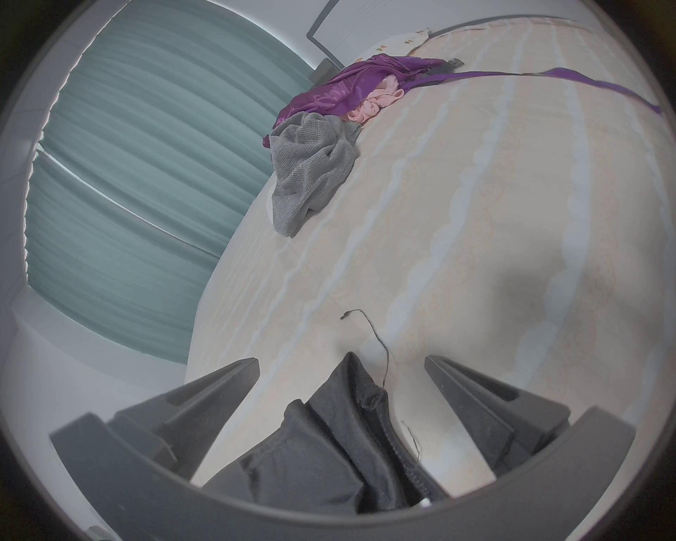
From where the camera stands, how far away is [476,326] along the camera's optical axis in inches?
3.07

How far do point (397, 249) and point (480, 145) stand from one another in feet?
0.388

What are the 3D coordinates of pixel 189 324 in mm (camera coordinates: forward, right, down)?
(1550, -1564, 558)

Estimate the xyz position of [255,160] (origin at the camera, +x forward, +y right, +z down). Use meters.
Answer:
(1.156, -0.611, -0.820)

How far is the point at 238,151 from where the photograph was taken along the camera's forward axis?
3.508 ft

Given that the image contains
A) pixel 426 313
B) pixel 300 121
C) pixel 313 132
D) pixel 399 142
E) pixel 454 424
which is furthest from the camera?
pixel 300 121

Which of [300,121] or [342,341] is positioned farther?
[300,121]

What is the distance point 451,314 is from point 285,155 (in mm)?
278

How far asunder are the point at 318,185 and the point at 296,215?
0.053m

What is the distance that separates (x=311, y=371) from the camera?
143 millimetres

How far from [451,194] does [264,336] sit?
0.254 metres

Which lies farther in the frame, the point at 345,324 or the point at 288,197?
the point at 288,197

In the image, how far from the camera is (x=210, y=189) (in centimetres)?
111.0

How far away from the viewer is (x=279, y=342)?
0.193 m

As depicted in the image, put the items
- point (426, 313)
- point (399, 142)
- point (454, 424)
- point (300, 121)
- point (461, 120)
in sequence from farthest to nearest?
1. point (300, 121)
2. point (399, 142)
3. point (461, 120)
4. point (426, 313)
5. point (454, 424)

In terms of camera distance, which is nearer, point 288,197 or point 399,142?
point 399,142

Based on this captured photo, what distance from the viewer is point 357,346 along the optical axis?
12.4 cm

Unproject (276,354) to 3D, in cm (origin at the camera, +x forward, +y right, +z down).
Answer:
(18.9, -6.9, 9.4)

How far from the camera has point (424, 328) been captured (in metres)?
0.098

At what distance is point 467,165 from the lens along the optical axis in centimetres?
11.3

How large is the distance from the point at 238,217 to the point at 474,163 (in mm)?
1537

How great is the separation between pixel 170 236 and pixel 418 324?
1736 millimetres

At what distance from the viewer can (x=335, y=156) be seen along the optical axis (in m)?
0.223
